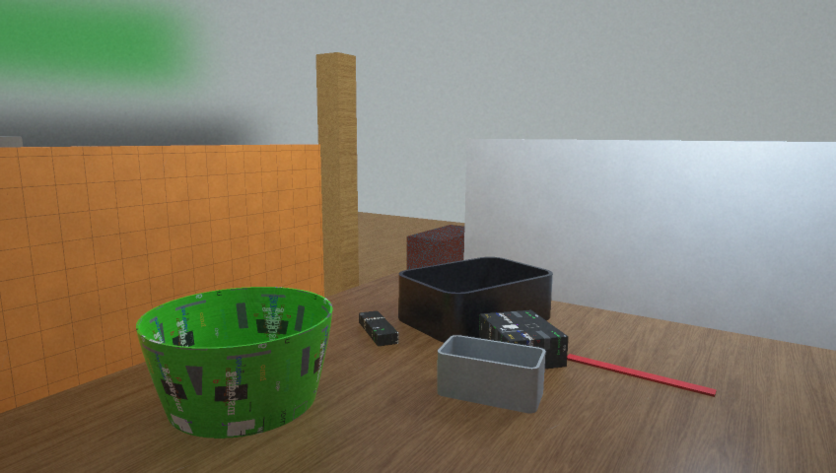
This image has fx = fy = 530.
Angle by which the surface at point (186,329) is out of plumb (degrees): 11°
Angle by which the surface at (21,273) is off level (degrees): 90°
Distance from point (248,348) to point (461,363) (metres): 0.236 m
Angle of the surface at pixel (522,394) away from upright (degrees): 0°
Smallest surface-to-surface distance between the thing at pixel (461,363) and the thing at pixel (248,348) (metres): 0.127 m
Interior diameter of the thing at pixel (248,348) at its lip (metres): 0.199 m
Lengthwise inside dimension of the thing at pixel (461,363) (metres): 0.111 m
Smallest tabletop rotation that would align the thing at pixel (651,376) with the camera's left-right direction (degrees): 35°
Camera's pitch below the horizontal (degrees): 11°
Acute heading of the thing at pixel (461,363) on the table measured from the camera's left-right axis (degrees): 22°
